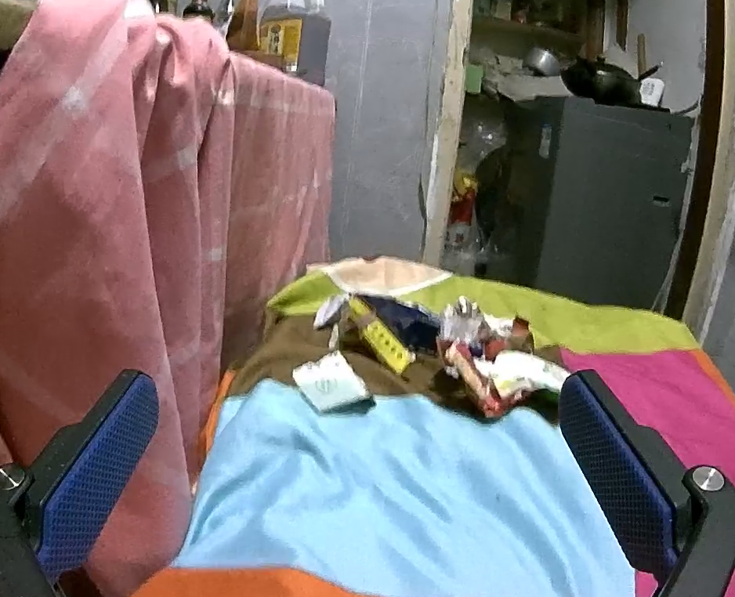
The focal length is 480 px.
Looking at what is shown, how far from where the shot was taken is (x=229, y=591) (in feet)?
0.62

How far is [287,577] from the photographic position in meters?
0.20

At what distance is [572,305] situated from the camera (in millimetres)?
581

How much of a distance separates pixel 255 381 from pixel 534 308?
0.37m

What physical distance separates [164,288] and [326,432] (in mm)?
135

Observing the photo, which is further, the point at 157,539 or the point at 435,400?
the point at 435,400

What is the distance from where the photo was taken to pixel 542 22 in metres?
1.88

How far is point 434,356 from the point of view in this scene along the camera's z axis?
0.41 meters

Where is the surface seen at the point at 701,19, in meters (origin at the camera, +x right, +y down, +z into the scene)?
(1.114, -0.858, 1.086)

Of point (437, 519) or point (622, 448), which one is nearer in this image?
point (622, 448)

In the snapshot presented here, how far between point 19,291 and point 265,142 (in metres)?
0.33

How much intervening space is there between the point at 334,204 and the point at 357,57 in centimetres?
30.2

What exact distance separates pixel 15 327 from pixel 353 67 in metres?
0.86

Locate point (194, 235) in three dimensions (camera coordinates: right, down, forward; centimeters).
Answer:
(-10.0, -3.5, 26.4)

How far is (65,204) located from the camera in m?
0.15

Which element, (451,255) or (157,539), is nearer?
(157,539)

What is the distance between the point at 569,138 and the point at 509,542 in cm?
124.4

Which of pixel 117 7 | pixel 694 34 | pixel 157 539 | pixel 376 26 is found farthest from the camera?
pixel 694 34

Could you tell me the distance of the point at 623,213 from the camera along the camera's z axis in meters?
1.29

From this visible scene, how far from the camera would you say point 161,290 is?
25.2cm

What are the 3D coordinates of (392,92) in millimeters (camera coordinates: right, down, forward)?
(52, -401, 881)

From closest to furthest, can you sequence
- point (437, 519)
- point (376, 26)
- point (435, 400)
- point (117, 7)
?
point (117, 7)
point (437, 519)
point (435, 400)
point (376, 26)

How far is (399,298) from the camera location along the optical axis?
1.780ft
